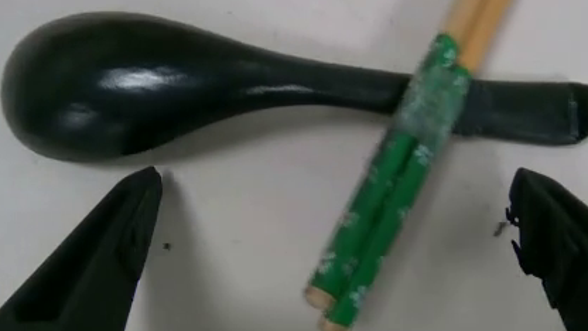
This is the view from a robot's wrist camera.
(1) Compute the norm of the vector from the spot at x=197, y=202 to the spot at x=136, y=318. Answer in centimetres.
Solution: 3.5 cm
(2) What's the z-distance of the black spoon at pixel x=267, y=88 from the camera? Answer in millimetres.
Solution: 110 mm
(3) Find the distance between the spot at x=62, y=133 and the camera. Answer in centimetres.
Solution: 11.0 cm
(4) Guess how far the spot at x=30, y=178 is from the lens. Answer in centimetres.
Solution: 12.5 cm
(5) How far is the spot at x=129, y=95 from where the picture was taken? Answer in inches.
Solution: 4.2 in
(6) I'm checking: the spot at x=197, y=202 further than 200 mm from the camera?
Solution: no
